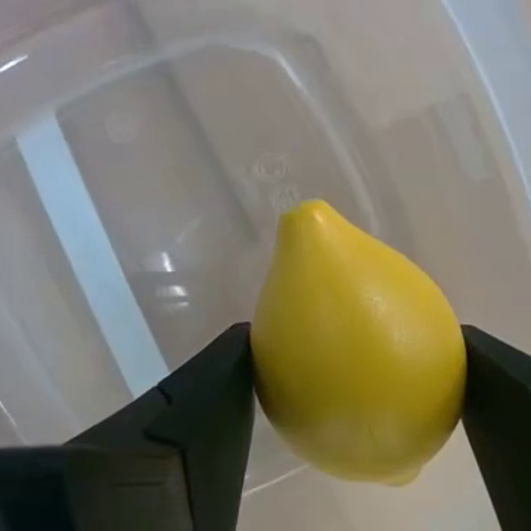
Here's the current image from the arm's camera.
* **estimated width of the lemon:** 4.5 cm
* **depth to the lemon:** 8.4 cm
